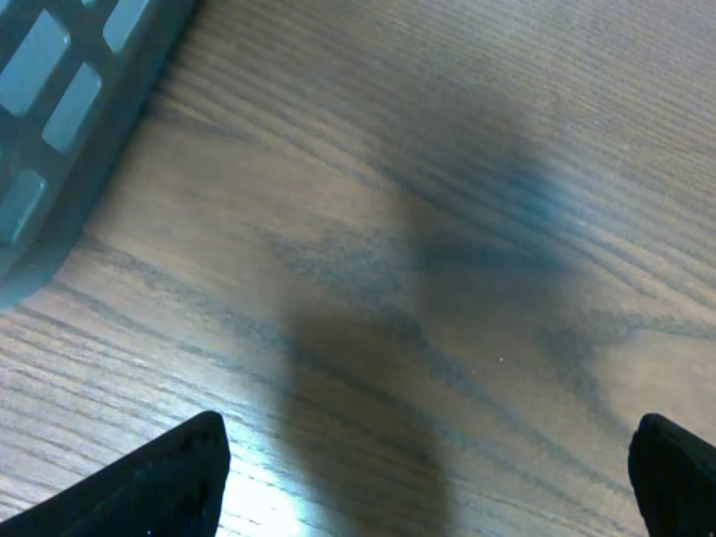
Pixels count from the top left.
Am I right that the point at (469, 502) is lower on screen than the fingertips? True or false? True.
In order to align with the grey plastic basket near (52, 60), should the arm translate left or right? The side of the gripper that the grey plastic basket near (52, 60) is on is the left.
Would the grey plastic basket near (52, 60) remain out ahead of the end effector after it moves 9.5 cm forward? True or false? False.
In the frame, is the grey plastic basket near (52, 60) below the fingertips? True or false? False.
